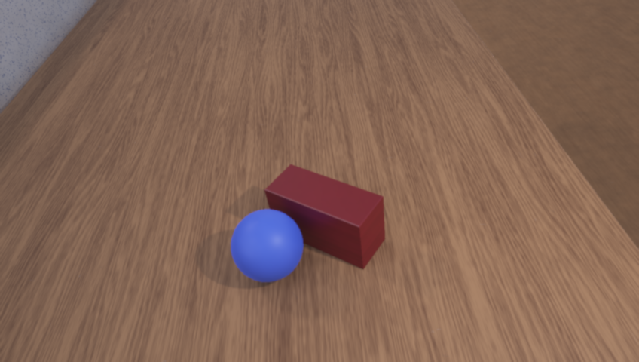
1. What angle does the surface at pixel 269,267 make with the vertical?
12 deg.
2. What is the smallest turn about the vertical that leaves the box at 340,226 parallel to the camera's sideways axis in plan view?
34 deg.
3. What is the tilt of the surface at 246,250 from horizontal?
51 deg.
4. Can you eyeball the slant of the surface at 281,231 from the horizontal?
38 deg.
